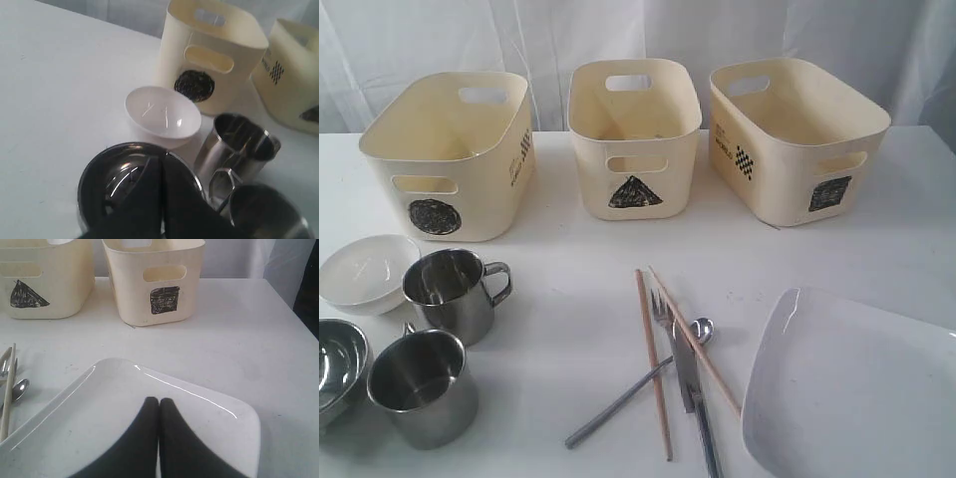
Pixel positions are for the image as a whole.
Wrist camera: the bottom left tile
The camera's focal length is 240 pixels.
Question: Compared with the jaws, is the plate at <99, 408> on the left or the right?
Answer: Left.

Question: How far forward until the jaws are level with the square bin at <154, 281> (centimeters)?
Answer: 35.3 cm.

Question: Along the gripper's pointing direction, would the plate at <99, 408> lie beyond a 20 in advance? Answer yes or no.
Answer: No.

